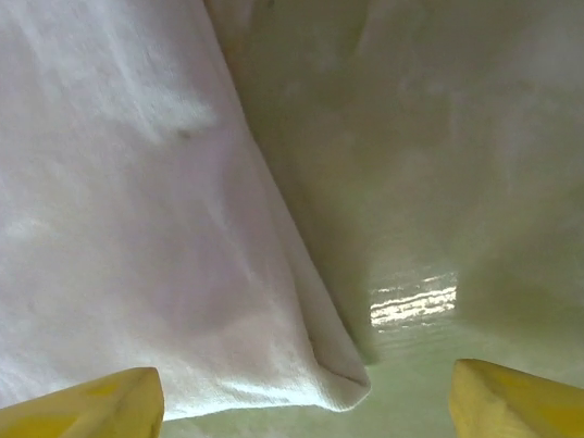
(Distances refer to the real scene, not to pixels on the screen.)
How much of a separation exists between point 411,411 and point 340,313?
3.7 cm

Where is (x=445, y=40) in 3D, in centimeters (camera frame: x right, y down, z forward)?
(3.1, -3.6, 8.4)

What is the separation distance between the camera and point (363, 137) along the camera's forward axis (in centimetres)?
9.8

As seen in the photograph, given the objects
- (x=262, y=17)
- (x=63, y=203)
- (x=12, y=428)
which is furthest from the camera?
(x=63, y=203)

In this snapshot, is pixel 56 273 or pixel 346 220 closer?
pixel 346 220

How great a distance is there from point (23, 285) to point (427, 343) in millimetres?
135

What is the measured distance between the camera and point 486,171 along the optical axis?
0.297 ft

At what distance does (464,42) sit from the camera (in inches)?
3.27

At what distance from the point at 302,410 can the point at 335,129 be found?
9.2cm

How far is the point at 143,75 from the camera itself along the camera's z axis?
0.10 meters

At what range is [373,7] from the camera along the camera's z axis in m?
0.09

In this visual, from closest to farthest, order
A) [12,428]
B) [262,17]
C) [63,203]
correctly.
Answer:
[12,428] → [262,17] → [63,203]

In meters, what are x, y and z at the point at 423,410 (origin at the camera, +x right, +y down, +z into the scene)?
(0.038, 0.055, 0.121)

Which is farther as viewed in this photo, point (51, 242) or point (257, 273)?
point (51, 242)

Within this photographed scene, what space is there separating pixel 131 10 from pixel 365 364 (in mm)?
110

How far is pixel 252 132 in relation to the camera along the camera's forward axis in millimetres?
107

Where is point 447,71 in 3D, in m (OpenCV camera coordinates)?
(0.032, -0.030, 0.086)

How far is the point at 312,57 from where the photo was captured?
0.10 meters

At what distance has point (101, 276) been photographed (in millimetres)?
134

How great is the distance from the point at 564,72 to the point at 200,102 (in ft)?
0.25

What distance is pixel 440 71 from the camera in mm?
87

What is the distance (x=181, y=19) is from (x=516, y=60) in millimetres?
71

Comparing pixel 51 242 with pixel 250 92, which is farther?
pixel 51 242
